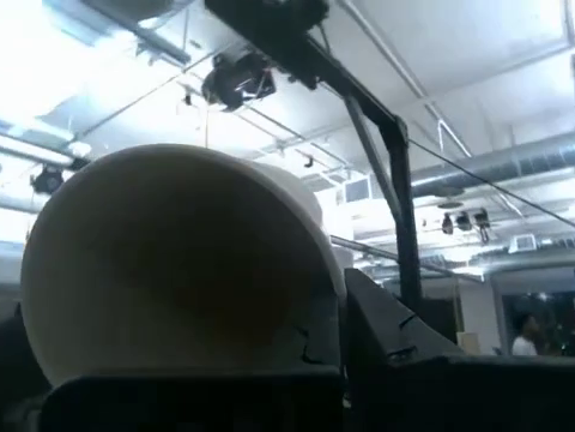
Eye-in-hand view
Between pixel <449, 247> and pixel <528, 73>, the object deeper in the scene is pixel <449, 247>.
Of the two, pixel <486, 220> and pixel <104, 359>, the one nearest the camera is pixel <104, 359>.
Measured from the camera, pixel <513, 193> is 4.40 metres away.
